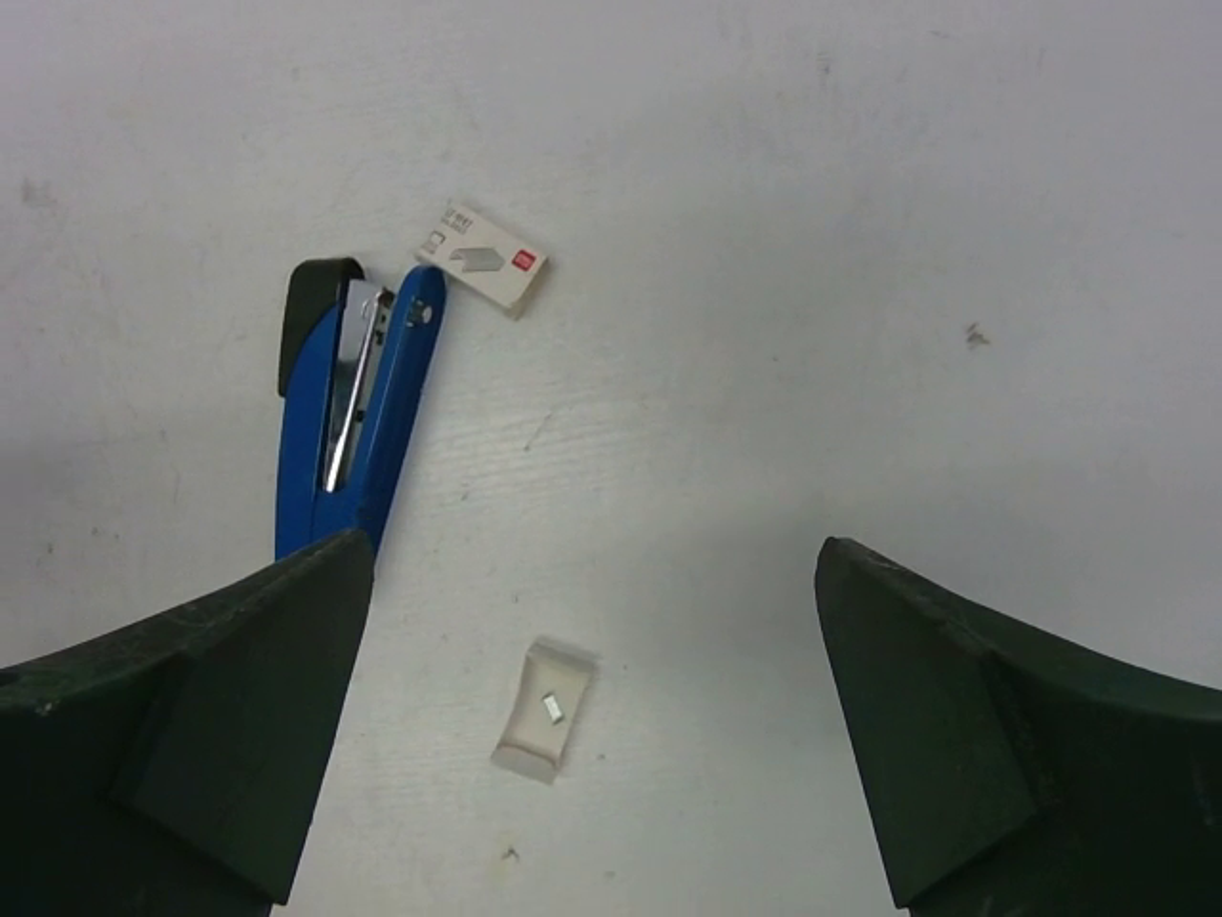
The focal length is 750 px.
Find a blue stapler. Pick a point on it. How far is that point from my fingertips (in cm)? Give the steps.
Where the fingertips would meet: at (592, 550), depth: about 14.9 cm
Blue stapler: at (358, 342), depth: about 32.6 cm
Ahead = object depth - fingertip depth = 32.6 - 14.9 = 17.7 cm
Right of the fingertips: about -10.5 cm
Down from the fingertips: about -6.8 cm
Total distance = sqrt(ahead^2 + right^2 + down^2) = sqrt(17.7^2 + (-10.5)^2 + (-6.8)^2) = 21.7 cm
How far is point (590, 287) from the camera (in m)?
0.346
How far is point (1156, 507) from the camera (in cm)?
32.9
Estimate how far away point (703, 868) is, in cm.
33.5
